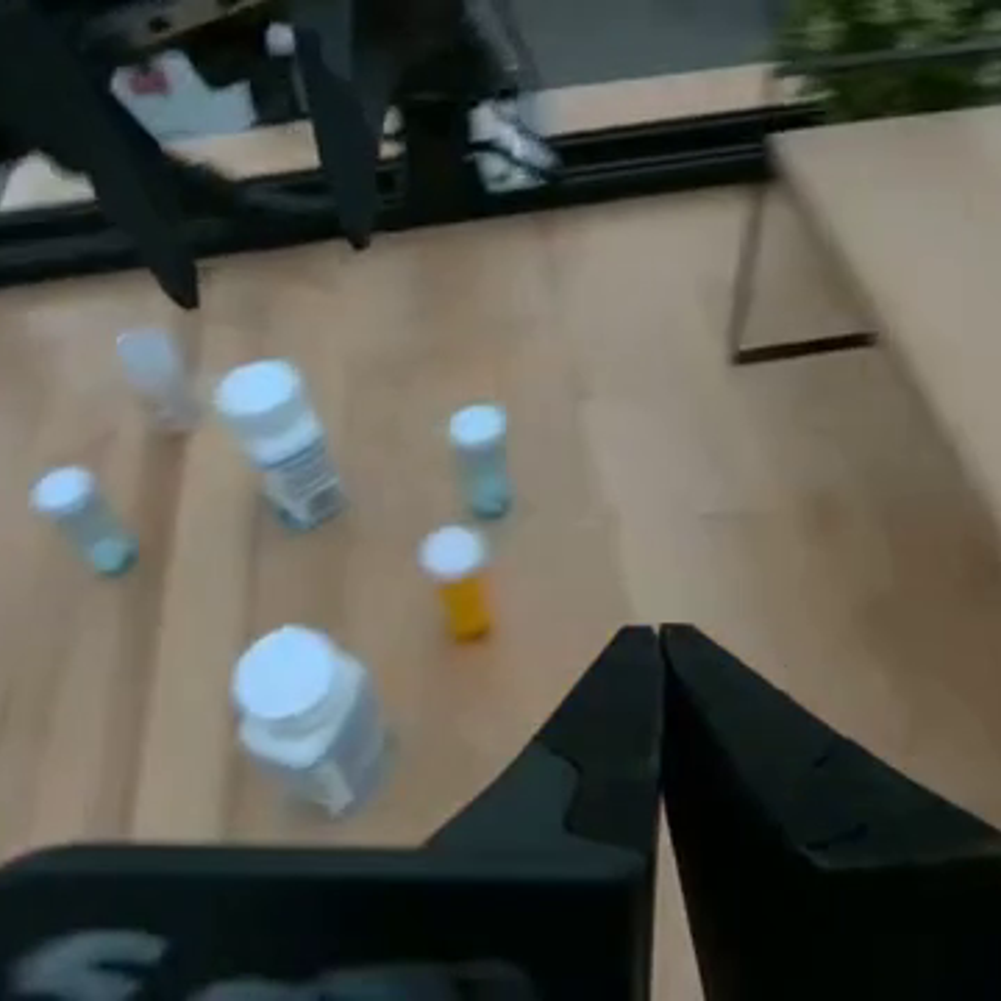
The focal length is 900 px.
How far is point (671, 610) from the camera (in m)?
0.446
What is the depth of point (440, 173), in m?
0.647
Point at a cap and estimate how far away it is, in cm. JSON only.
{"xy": [454, 551], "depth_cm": 40.1}
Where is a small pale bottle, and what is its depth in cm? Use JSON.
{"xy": [65, 496], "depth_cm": 43.5}
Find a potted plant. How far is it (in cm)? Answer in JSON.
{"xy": [960, 79], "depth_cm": 50.5}
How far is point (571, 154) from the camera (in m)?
0.686
